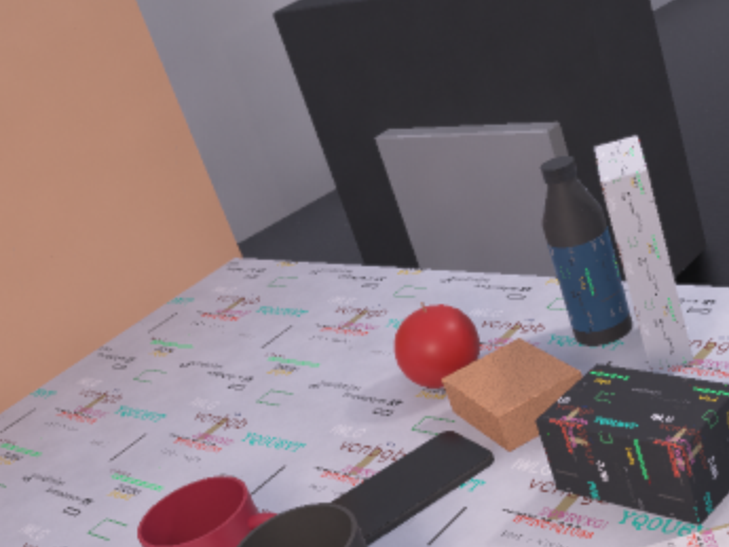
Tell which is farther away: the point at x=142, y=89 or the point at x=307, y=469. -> The point at x=142, y=89
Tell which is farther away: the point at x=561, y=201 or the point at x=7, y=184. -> The point at x=7, y=184
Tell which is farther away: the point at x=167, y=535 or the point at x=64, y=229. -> The point at x=64, y=229
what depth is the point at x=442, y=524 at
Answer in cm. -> 92.7 cm
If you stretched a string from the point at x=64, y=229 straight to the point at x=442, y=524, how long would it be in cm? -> 71.9 cm
